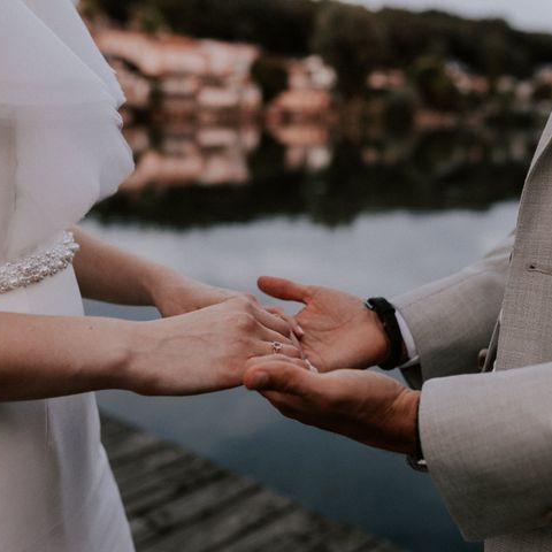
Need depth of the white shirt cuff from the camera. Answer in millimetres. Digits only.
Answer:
1047
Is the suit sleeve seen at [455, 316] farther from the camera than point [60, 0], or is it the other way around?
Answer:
suit sleeve seen at [455, 316]
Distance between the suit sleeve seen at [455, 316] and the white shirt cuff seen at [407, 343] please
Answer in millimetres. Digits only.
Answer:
57
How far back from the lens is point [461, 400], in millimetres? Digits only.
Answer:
799
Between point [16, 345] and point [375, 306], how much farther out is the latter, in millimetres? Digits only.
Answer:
296
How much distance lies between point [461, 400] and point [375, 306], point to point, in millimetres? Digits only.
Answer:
280
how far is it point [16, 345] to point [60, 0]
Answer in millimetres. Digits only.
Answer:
304
